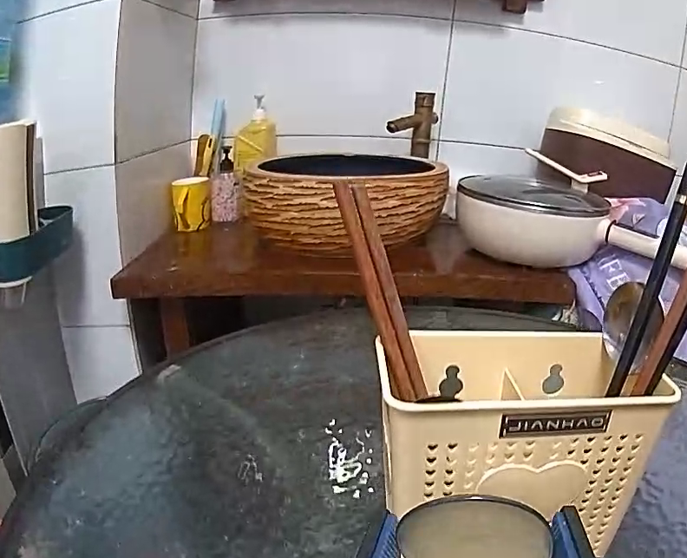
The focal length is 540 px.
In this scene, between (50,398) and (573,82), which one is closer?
(50,398)

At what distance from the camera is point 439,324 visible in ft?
2.199

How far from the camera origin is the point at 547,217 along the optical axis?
80.9 centimetres

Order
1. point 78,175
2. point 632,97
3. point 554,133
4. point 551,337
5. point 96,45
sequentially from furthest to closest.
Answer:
point 632,97 → point 554,133 → point 78,175 → point 96,45 → point 551,337

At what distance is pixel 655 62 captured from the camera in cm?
111.2

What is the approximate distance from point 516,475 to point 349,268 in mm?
657

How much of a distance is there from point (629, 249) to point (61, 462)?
2.830 feet

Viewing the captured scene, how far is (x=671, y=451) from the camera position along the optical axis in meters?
0.399

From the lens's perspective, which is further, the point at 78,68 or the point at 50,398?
the point at 50,398

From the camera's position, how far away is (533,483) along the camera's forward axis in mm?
225

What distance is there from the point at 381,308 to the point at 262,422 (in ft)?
0.843

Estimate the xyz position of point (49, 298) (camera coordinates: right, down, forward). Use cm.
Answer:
(-57.6, 0.7, 92.2)

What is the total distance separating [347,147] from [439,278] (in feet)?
1.712

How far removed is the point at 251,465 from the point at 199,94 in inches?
40.65

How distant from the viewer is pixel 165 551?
0.321 meters

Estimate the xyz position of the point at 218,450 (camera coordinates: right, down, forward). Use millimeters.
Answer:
(-111, 138, 428)

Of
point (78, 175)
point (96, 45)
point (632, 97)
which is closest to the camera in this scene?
point (96, 45)

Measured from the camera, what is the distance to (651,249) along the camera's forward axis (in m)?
0.776

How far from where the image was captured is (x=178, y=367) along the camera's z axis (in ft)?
1.861

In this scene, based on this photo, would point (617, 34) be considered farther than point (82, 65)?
Yes

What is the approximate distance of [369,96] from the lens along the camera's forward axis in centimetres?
119.8

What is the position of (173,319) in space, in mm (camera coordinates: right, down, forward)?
(-304, 60, 912)

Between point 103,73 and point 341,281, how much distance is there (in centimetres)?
56.7
